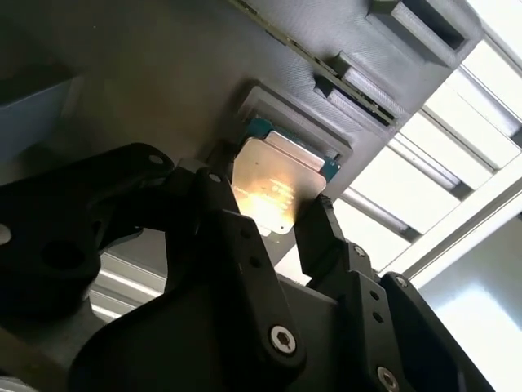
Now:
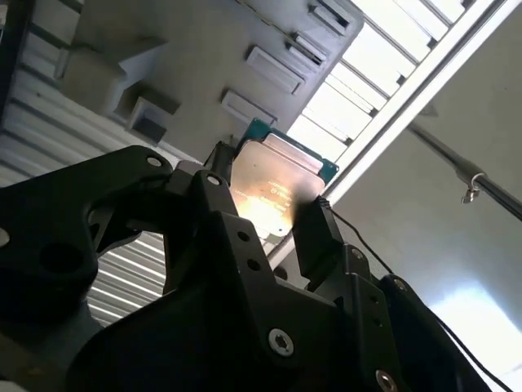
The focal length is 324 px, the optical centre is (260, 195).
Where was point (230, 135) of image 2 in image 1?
hidden
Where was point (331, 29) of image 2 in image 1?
[412, 49]
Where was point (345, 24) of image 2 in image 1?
[454, 41]
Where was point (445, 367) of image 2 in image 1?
on the gripper
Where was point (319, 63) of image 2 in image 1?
[388, 122]
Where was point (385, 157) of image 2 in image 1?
hidden
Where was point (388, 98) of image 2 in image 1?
[495, 168]
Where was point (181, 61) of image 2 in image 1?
[110, 113]
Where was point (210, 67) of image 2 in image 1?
[166, 123]
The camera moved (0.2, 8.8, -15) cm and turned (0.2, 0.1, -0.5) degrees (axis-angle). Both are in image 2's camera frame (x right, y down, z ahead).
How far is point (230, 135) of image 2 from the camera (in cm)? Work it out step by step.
In image 1: hidden, so can't triangulate
Depth ≈ 34.5 cm
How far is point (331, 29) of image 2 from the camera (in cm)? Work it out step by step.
In image 1: (412, 49)
Lens distortion: small
Corrected for the turn = (412, 49) rotated by (-0.2, -0.1, 0.5) degrees = (412, 52)
Parallax in x = 412 - 331 = 81 px
Pixels from centre = 412 - 260 = 152 px
Depth = (focal length * move right - pixels from centre * move ahead) / parallax = (324 * 0.2 - 152 * (-15)) / 81 = (64.8 - (-2280)) / 81 = 2344.8 / 81 = 28.9 cm
